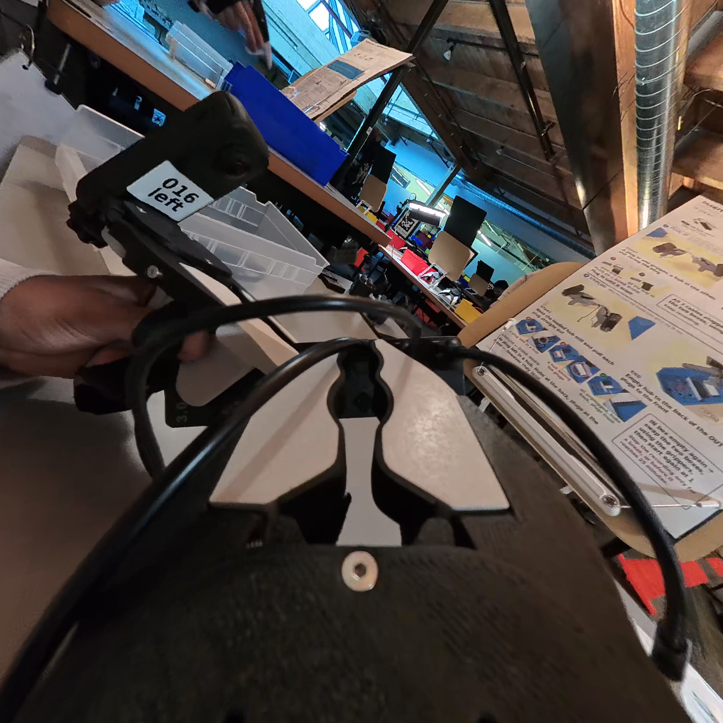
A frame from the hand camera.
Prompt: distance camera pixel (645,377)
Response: 353 millimetres

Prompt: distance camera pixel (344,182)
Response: 2697 millimetres

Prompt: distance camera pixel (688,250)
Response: 419 millimetres

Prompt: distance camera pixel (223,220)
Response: 554 millimetres

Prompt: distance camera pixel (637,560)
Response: 2171 millimetres

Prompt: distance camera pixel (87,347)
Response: 170 millimetres

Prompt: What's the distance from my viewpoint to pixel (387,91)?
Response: 1393 millimetres

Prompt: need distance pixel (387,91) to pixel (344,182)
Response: 1378 millimetres

